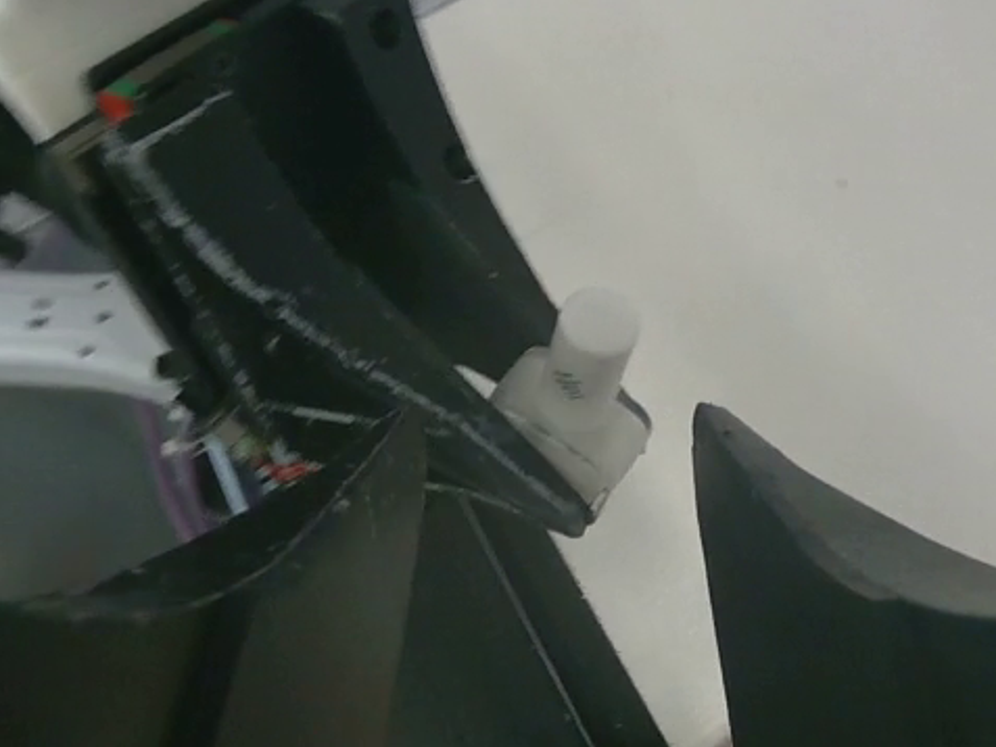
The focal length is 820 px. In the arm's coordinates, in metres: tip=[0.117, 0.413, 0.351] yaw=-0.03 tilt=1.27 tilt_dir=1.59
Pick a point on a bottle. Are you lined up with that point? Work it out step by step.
Bottle: at (575, 399)
Where the gripper would land if lowered straight down: (586, 465)
Gap right in the image ≈ 0.001 m
Gap up in the image ≈ 0.011 m
Image right, in the arm's axes = (cos(yaw), sin(yaw)) = (cos(-0.03), sin(-0.03)) = (1.000, -0.030)
Image up, in the arm's axes = (-sin(yaw), cos(yaw)) = (0.030, 1.000)
Move = gap right · image right + gap up · image up = 0.001 · (1.000, -0.030) + 0.011 · (0.030, 1.000) = (0.001, 0.011) m
New position = tip + move = (0.117, 0.413) + (0.001, 0.011) = (0.118, 0.424) m
Length of the move = √(0.001² + 0.011²) = 0.011 m
Lined up (within 0.02 m)? 0.011 < 0.02, so yes
